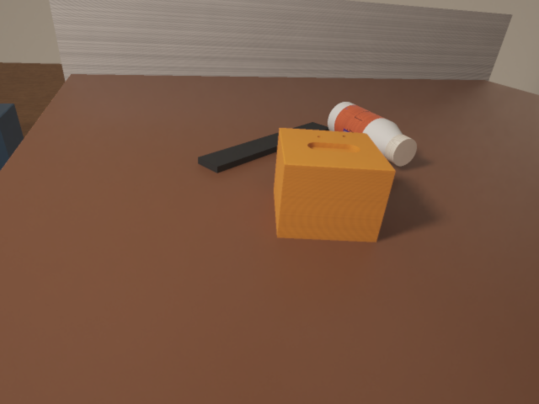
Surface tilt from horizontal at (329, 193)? Approx. 90°.
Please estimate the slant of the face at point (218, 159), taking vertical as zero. Approx. 90°.
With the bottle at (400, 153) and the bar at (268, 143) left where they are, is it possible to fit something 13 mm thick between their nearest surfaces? No.
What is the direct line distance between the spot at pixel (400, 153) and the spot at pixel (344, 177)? Approx. 157 mm.
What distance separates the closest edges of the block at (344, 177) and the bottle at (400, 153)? Approx. 69 mm.
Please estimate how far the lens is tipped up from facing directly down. Approx. 60°.
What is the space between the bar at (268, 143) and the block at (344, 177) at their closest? Approx. 58 mm.
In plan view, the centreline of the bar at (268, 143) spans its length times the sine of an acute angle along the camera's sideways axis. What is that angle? Approx. 39°.
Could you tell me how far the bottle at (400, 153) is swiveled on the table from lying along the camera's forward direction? Approx. 26°.
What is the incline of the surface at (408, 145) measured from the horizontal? Approx. 90°.
